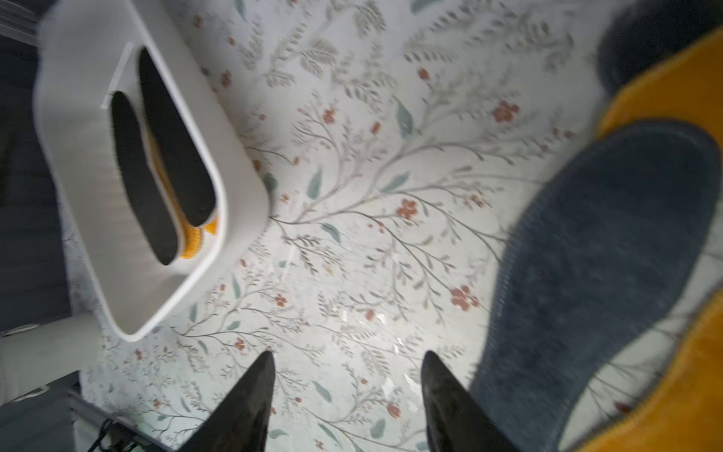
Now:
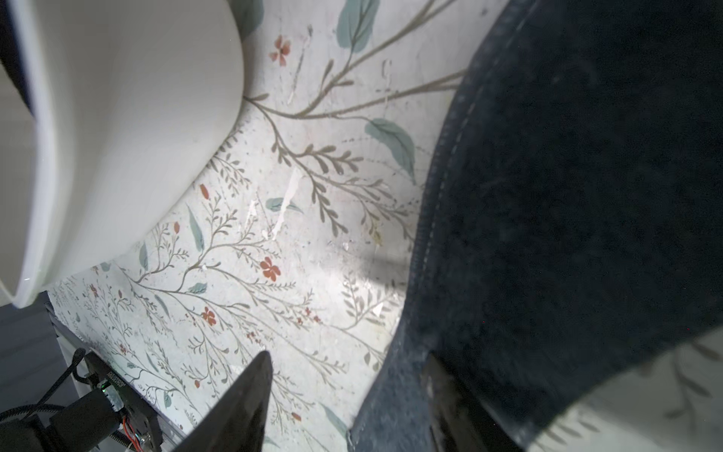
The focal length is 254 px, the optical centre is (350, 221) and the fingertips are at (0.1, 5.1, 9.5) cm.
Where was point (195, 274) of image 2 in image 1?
[232, 316]
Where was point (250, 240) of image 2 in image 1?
[270, 286]
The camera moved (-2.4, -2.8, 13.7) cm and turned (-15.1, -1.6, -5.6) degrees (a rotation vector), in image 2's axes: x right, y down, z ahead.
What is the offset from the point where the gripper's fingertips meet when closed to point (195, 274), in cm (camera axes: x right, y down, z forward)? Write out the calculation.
In image 1: (232, 316)
Lens distortion: small
With the camera's turn undone = (232, 316) rotated by (15.1, 1.6, 5.6) degrees = (242, 234)
Parallax in x = 242 - 195 = 47 px
Pixels from centre = 242 - 350 = -108 px
Depth = (focal length * move right - pixels from centre * move ahead) / parallax = (254 * (-2.4) - (-108) * 13.7) / 47 = (-609.6 - (-1479.6)) / 47 = 870 / 47 = 18.5 cm
Right of the camera ≈ -11.3 cm
Down from the camera ≈ 3.6 cm
From the fingertips = (right, down, depth) - fingertips = (-11.3, 3.6, 18.5) - (0.1, 5.1, 9.5) = (-11.4, -1.5, 9.0) cm
If I closed now, would that point be between the fingertips? no
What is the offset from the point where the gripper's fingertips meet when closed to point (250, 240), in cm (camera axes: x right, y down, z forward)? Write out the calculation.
In image 1: (270, 286)
Lens distortion: small, but non-square pixels can throw off triangulation
Depth ≈ 14.7 cm
Right of the camera = (x - centre x) * depth / focal length = (250 - 350) * 14.7 / 254 = -5.8 cm
Down from the camera = (y - centre y) * depth / focal length = (240 - 221) * 14.7 / 254 = 1.1 cm
From the fingertips = (right, down, depth) - fingertips = (-5.8, 1.1, 14.7) - (0.1, 5.1, 9.5) = (-5.9, -4.0, 5.2) cm
If I closed now, would that point be between the fingertips? no
